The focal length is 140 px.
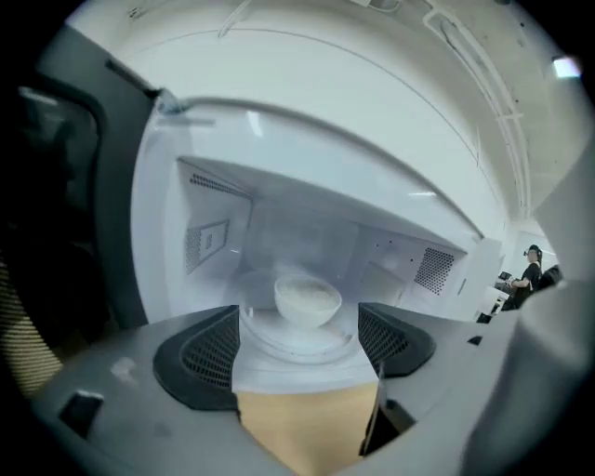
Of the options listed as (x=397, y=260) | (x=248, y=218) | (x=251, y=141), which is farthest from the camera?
(x=248, y=218)

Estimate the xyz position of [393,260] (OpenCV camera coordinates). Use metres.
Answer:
(0.171, 0.042, 0.225)

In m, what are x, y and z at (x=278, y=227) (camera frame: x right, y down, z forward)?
(-0.047, -0.024, 0.316)

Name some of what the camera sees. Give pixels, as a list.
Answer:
- white bowl [307, 299]

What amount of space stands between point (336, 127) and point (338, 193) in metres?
0.037

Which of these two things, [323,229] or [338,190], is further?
[323,229]

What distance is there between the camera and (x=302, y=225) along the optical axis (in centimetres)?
32.3

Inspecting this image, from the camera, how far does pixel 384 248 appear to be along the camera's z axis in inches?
9.99

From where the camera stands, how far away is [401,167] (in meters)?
0.074

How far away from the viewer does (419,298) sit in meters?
0.162

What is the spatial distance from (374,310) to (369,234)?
27.2 centimetres

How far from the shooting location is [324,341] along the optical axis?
0.487 ft

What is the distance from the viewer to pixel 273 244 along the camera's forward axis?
32.2 centimetres

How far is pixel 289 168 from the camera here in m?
0.067

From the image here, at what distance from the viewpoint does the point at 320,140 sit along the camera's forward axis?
0.213ft

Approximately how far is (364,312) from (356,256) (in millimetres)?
284

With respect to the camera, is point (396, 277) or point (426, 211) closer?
point (426, 211)

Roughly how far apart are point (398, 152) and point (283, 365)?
0.196 m
